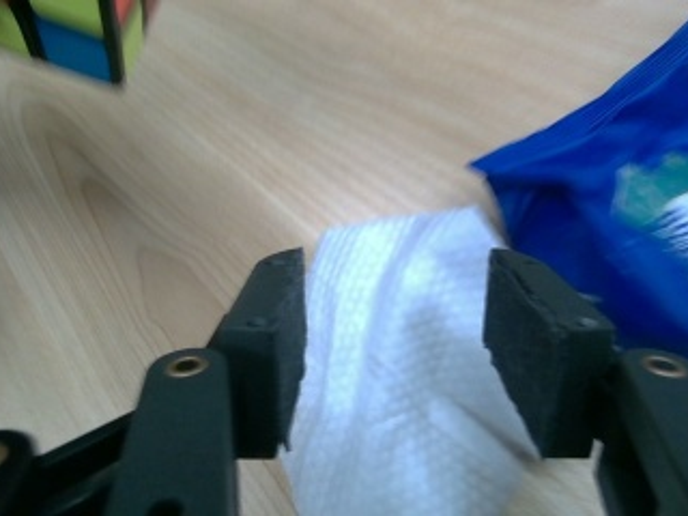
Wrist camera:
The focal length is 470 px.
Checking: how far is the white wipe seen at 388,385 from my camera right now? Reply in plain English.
From where the picture was taken, the white wipe seen at 388,385 is about 14.2 cm away.
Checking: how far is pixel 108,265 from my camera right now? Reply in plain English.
From where the picture was taken, pixel 108,265 is about 19.2 cm away.
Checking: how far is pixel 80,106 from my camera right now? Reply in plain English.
From where the picture was taken, pixel 80,106 is about 25.3 cm away.
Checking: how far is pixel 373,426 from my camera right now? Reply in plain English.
From where the picture was taken, pixel 373,426 is about 13.7 cm away.
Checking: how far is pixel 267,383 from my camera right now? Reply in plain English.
From where the picture was taken, pixel 267,383 is about 7.2 cm away.
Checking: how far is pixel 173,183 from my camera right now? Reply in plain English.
From where the picture was taken, pixel 173,183 is about 20.7 cm away.
